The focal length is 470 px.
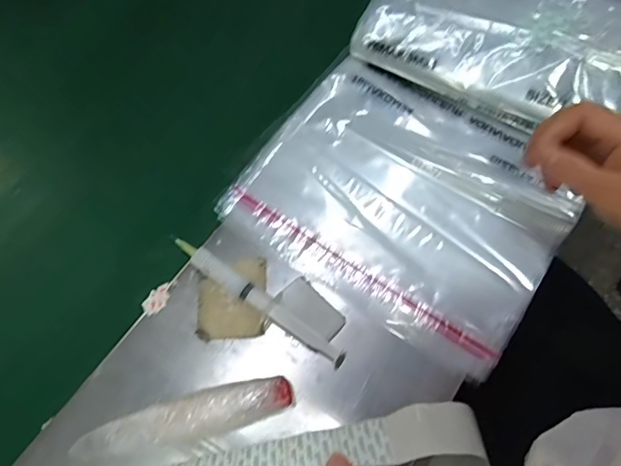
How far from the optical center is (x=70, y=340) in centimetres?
80.5

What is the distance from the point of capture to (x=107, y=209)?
2.819 feet

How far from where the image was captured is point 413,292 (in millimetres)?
389

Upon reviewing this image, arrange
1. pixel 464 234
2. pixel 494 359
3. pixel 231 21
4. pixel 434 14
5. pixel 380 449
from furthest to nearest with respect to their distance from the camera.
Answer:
1. pixel 231 21
2. pixel 434 14
3. pixel 464 234
4. pixel 494 359
5. pixel 380 449

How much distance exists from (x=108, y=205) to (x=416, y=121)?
0.622 metres

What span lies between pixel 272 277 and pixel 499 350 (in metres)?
0.190

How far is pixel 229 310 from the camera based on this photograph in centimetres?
38.4

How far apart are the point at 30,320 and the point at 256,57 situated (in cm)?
57.2

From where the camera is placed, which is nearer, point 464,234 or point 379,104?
point 464,234

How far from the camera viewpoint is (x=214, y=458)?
344 mm

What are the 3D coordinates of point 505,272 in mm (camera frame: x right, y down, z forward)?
(161, 32, 391)

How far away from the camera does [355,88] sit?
46.8 centimetres

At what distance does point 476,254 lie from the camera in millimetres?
400

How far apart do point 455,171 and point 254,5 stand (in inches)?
16.97

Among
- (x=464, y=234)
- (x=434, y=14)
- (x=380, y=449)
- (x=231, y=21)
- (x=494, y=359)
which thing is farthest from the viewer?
(x=231, y=21)

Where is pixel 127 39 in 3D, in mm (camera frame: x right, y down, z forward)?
(-308, -326, 794)

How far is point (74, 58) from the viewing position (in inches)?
32.25

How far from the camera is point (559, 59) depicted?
0.411m

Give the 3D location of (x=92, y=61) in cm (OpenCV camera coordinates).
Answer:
(-38.0, -29.8, 82.0)

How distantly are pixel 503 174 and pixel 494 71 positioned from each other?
0.313 feet

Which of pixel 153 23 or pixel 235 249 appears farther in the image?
pixel 153 23

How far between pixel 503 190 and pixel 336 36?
0.346 metres

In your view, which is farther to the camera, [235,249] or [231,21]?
[231,21]
